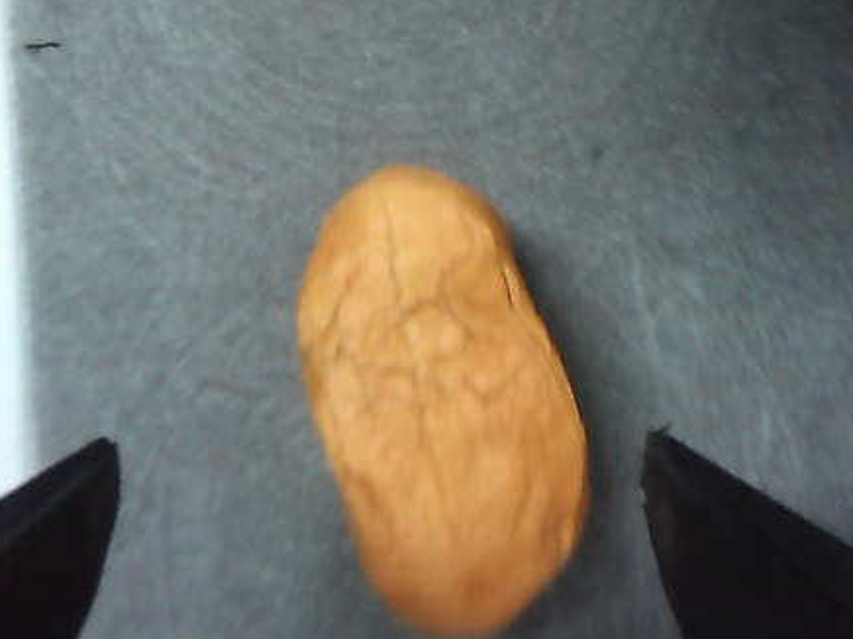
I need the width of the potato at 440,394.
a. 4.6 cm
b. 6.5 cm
a. 4.6 cm
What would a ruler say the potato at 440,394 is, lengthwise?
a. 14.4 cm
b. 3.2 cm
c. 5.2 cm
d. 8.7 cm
d. 8.7 cm
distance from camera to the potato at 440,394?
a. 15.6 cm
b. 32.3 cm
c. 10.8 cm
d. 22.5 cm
a. 15.6 cm
